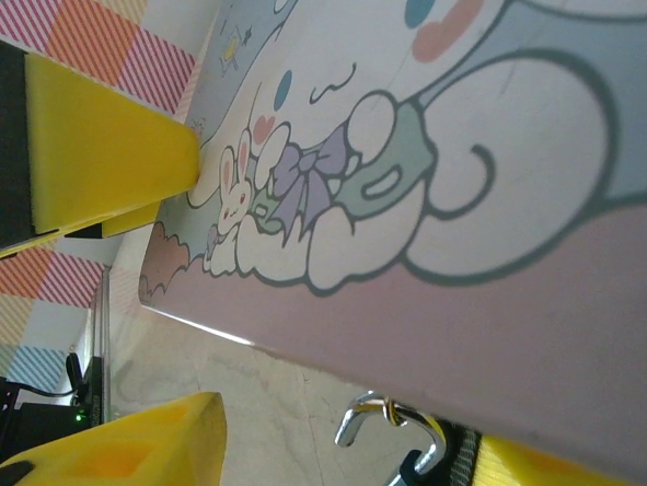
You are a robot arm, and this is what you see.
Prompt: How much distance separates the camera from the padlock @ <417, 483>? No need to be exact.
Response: 9 centimeters

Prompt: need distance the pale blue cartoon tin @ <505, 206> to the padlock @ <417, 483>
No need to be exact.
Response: 8 centimeters

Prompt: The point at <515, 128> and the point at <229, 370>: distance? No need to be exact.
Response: 22 centimeters

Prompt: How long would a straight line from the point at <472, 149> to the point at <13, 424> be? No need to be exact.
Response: 48 centimeters

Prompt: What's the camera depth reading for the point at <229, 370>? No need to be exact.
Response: 23 centimeters

